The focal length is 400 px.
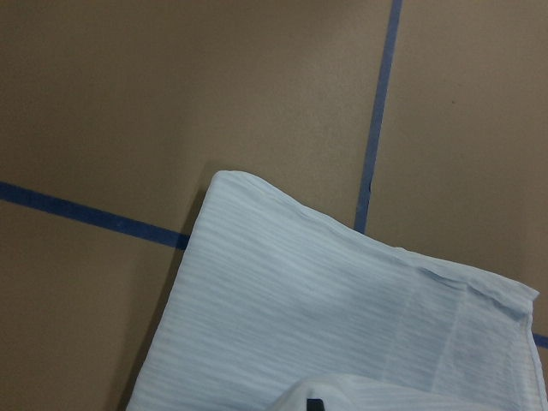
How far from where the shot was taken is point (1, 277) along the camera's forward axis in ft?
0.734

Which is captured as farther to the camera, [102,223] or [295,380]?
[295,380]

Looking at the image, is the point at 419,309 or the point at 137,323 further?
the point at 419,309

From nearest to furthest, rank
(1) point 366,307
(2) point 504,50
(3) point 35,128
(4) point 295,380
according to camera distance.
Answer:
(3) point 35,128 → (4) point 295,380 → (1) point 366,307 → (2) point 504,50

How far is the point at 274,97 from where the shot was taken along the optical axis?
30.0cm

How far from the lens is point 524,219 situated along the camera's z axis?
0.362 metres

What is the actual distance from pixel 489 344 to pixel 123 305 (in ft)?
0.922

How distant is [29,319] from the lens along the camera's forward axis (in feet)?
0.737

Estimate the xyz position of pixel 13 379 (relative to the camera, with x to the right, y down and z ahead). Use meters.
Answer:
(-0.144, 0.095, 0.217)

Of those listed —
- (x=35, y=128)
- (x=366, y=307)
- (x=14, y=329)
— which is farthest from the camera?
(x=366, y=307)

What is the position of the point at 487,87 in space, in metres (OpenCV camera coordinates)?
(0.201, -0.114, 0.375)

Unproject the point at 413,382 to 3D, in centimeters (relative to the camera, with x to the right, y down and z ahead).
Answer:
(10.3, 12.9, 29.5)

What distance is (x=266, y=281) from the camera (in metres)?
0.269

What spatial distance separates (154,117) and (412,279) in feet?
0.730

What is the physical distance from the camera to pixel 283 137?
297 mm

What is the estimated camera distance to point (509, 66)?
15.36 inches

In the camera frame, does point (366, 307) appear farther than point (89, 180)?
Yes

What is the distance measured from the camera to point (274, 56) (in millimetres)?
306

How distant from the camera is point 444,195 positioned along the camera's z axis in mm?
337

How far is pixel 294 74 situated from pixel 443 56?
0.153 m

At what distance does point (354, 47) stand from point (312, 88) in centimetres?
5.8

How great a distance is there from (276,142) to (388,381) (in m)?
0.191

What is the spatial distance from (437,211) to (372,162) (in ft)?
0.233
